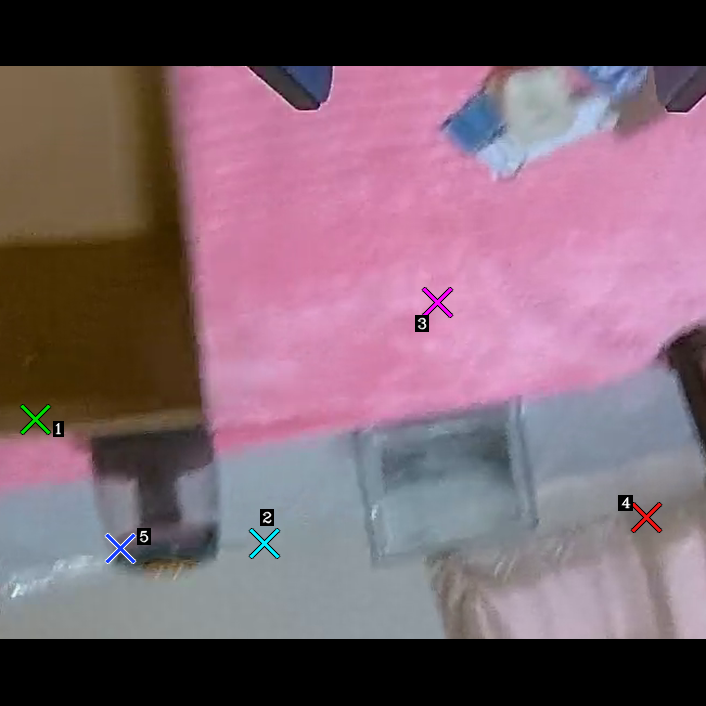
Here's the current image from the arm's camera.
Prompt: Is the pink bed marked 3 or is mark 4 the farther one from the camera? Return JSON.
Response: {"answer": "mark 4"}

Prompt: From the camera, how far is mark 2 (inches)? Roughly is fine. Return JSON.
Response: {"answer_in": 58}

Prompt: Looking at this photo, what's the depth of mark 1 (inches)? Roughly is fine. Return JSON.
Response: {"answer_in": 18}

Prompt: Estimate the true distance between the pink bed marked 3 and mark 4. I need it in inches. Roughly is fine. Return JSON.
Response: {"answer_in": 76}

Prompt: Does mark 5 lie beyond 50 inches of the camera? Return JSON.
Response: {"answer": false}

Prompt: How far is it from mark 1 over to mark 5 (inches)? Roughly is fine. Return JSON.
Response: {"answer_in": 12}

